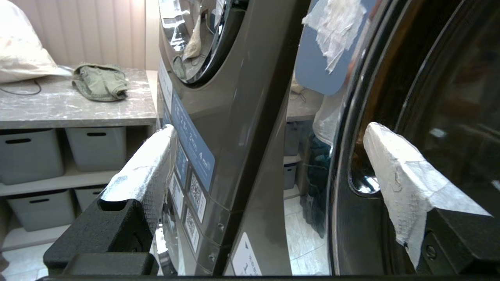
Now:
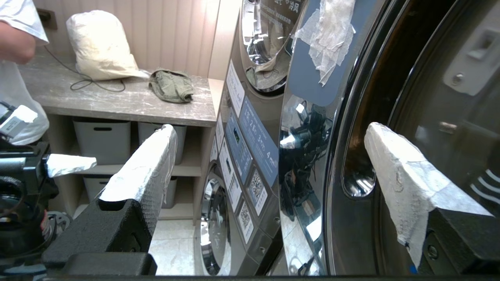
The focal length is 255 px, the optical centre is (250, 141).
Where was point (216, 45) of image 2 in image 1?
[148, 32]
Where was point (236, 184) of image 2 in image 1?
[177, 188]
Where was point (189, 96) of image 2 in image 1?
[122, 92]
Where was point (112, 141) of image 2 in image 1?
[35, 154]
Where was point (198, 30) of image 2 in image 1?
[125, 17]
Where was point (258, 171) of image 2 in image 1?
[195, 174]
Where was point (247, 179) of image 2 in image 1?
[186, 183]
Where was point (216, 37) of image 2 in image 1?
[147, 23]
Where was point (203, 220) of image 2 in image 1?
[160, 226]
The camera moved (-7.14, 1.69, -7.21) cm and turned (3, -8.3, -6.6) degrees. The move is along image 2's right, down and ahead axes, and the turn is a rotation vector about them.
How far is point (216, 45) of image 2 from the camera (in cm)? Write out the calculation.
Same point in image 1: (148, 32)
Lens distortion: small
Without the rotation = (148, 32) rotated by (-3, 8.3, 6.6) degrees = (202, 43)
Parallax in x = 202 - 216 = -14 px
Pixels from centre = 202 - 250 = -48 px
Depth = (focal length * move right - pixels from centre * move ahead) / parallax = (255 * (-7.14) - (-48) * (-7.21)) / (-14) = (-1820.7 - 346.08) / (-14) = -2166.78 / (-14) = 154.8 cm
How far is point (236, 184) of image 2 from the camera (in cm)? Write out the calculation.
Same point in image 1: (177, 188)
Lens distortion: small
Without the rotation = (177, 188) rotated by (-3, 8.3, 6.6) degrees = (210, 194)
Parallax in x = 210 - 236 = -26 px
Pixels from centre = 210 - 250 = -40 px
Depth = (focal length * move right - pixels from centre * move ahead) / parallax = (255 * (-7.14) - (-40) * (-7.21)) / (-26) = (-1820.7 - 288.4) / (-26) = -2109.1 / (-26) = 81.1 cm
